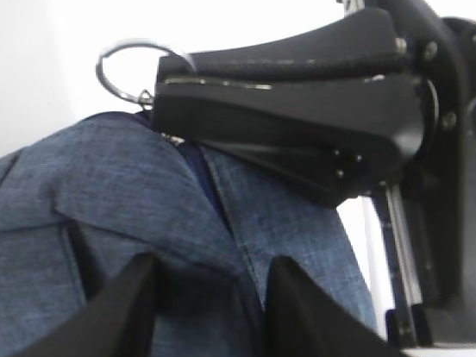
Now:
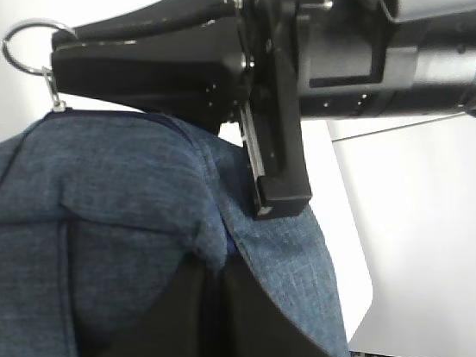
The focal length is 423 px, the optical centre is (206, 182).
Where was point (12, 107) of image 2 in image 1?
[65, 91]
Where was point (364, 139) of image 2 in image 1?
hidden
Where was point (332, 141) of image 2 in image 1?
hidden
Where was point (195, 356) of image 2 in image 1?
on the gripper
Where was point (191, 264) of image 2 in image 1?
on the gripper
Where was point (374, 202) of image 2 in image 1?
hidden
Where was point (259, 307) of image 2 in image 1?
on the gripper
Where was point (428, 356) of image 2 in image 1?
out of view
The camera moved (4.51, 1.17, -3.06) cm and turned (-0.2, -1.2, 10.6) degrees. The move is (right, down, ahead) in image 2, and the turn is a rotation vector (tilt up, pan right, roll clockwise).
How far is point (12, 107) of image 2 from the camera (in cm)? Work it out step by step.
In image 1: (65, 91)
Lens distortion: small
With the camera's turn undone = (65, 91) rotated by (0.2, 1.2, -10.6) degrees = (60, 117)
Disparity in x = 60 - 12 = 48 px
Pixels from centre = 60 - 206 = -146 px
Depth = (focal length × move right - pixels from centre × move ahead) / disparity = (423 × 4.51 - (-146) × (-3.06)) / 48 = (1907.73 - 446.76) / 48 = 1460.97 / 48 = 30.4 cm
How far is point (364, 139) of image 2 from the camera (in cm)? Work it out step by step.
In image 1: hidden, so can't triangulate
Depth by eye ≈ 67.7 cm
